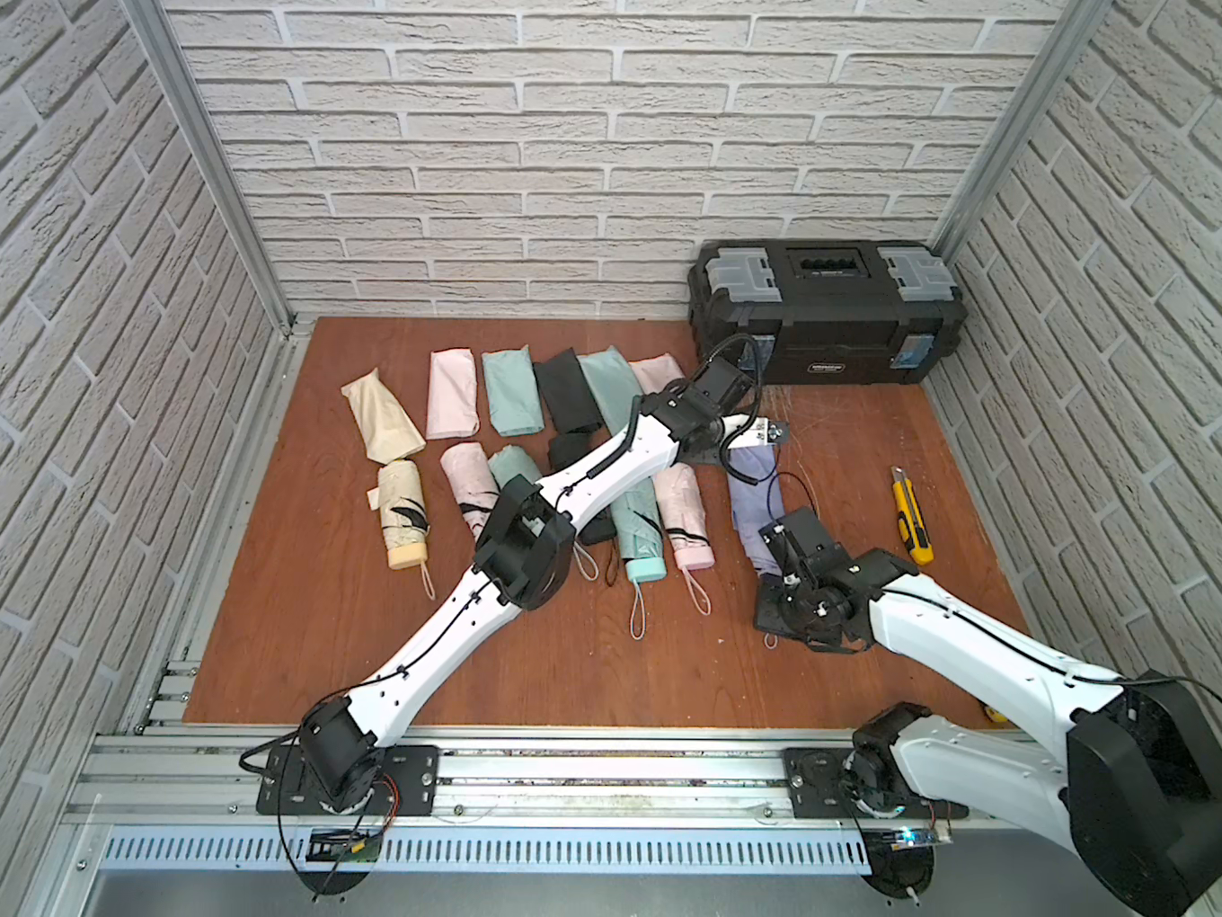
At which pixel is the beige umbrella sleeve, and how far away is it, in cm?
(386, 431), 104.0 cm
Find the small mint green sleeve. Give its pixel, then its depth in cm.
(617, 387), 112.1 cm
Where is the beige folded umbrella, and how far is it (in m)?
(397, 498), 0.947 m
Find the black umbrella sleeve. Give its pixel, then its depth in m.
(568, 399), 1.098 m
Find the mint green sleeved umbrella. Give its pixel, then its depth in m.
(510, 386), 1.117 m
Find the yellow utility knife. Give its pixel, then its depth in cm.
(910, 520), 95.6 cm
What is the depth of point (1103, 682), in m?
0.459
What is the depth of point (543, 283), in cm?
120.7
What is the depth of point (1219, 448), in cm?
66.3
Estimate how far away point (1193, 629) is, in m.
0.696
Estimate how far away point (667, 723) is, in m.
0.800
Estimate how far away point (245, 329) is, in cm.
113.8
